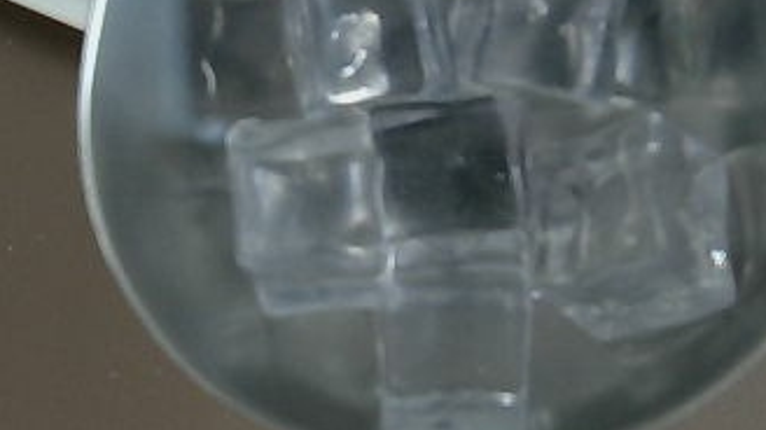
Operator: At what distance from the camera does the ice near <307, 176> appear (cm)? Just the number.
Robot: 13.3
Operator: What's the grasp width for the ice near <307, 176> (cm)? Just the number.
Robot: 1.8
